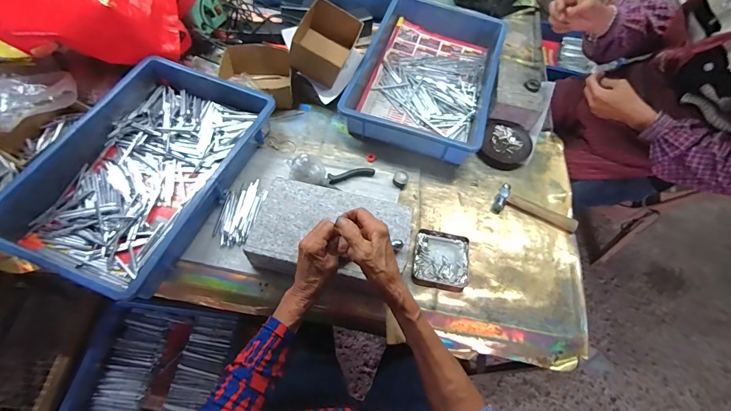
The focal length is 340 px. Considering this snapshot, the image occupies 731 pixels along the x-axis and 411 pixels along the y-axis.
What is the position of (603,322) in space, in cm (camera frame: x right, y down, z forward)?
(78.7, 38.8, 111.0)

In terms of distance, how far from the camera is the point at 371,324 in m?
0.56

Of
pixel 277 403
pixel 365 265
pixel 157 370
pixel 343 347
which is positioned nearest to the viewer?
pixel 365 265

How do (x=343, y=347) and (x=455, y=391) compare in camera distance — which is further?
(x=343, y=347)

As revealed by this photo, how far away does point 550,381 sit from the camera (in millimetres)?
1018

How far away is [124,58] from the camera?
697mm

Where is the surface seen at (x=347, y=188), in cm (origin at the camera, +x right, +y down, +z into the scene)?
(-3.5, -3.4, 66.3)

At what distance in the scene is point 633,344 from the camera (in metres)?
1.09

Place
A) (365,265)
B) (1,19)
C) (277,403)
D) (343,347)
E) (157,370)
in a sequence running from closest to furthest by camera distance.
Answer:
1. (365,265)
2. (277,403)
3. (1,19)
4. (157,370)
5. (343,347)

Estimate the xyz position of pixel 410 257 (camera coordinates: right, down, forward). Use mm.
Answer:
(82, 93, 605)

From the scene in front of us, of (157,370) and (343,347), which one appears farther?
(343,347)

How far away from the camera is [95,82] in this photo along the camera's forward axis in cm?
72.8

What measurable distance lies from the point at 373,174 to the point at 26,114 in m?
0.67

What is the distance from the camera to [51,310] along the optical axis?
106.7cm

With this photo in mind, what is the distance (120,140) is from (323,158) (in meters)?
0.41

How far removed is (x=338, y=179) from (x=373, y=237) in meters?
0.29

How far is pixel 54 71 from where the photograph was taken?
0.69 m

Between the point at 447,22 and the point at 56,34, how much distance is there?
0.84 meters

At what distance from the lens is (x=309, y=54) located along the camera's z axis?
2.302 ft

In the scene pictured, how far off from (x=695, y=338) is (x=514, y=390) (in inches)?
26.44

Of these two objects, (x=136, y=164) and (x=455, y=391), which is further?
(x=136, y=164)

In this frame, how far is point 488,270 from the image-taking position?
600 mm

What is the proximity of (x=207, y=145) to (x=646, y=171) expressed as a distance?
932 millimetres
